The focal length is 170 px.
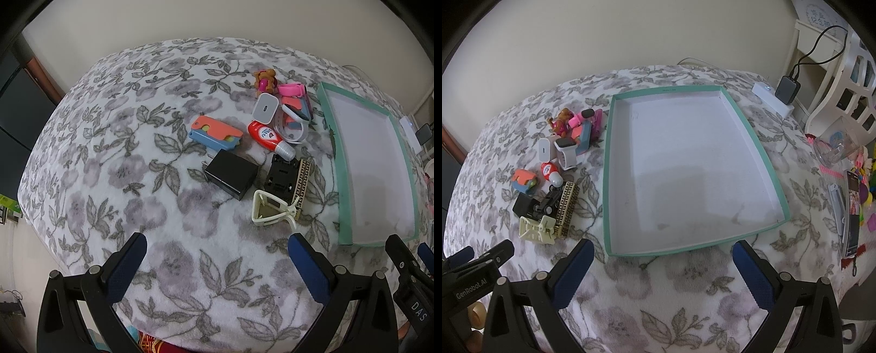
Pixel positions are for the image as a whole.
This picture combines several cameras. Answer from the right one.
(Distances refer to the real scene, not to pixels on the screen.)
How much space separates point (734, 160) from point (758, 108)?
7.46 inches

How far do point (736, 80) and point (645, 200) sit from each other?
41.4 cm

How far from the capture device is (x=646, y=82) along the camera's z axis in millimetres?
350

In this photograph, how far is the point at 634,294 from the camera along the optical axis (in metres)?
0.169

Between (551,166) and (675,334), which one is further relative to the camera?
(551,166)

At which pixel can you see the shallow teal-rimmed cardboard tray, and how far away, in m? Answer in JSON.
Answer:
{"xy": [745, 124], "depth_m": 0.243}

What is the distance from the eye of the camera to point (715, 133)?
263 millimetres

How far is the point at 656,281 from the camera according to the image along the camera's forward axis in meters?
0.175

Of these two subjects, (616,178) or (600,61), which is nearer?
(616,178)

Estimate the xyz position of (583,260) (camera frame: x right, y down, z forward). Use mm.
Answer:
(-49, 42, 88)

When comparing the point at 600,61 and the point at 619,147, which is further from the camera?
the point at 600,61

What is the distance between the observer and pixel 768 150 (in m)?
0.249

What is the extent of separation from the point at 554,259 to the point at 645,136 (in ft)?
0.783

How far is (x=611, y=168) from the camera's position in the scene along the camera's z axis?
237 millimetres

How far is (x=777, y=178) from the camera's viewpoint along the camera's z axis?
7.53 inches

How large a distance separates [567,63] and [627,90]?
1.024 ft

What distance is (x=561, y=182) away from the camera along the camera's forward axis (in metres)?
0.218

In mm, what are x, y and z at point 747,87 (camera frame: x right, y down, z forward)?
(230, -284, 345)
